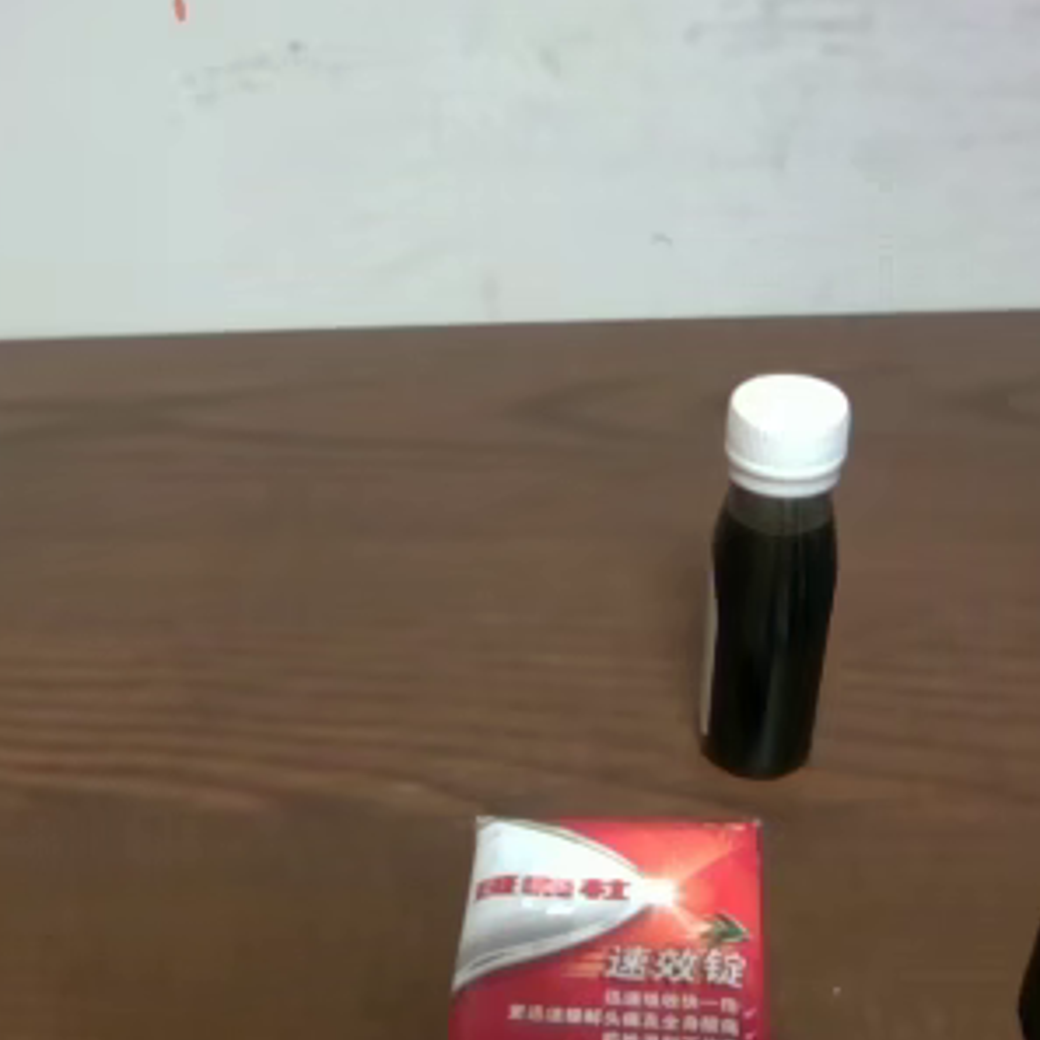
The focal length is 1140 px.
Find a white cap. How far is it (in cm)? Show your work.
Position in the image: (786, 411)
Endpoints: (726, 435), (849, 435)
Span in pixels = 849 - 726 = 123 px
Actual span ≈ 2.9 cm
Distance from the camera = focal length * actual span / span in pixels = 1140 * 2.9 / 123 = 26.9 cm
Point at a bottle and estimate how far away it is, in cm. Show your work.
Position in the image: (772, 534)
Endpoints: (713, 570), (835, 581)
Span in pixels = sqrt((835 - 713)^2 + (581 - 570)^2) = 122 px
Actual span ≈ 3.1 cm
Distance from the camera = focal length * actual span / span in pixels = 1140 * 3.1 / 122 = 29.0 cm
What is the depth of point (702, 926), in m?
0.22
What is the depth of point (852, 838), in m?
0.31
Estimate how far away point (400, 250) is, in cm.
57.7
